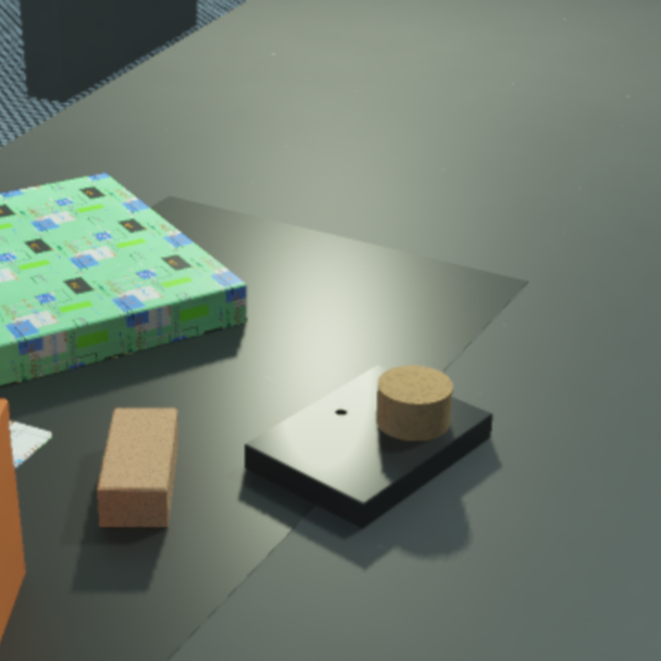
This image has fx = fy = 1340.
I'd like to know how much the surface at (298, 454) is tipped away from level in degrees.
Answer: 0
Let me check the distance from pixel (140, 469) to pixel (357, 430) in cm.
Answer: 9
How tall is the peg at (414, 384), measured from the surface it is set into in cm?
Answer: 2
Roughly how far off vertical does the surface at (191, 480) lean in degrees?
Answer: 90
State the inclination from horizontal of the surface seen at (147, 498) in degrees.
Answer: 87
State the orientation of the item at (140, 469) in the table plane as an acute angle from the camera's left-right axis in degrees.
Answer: 88
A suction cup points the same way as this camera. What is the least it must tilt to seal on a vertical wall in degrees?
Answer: 28
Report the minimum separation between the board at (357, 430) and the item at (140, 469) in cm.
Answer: 3
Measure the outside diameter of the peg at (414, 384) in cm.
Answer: 3
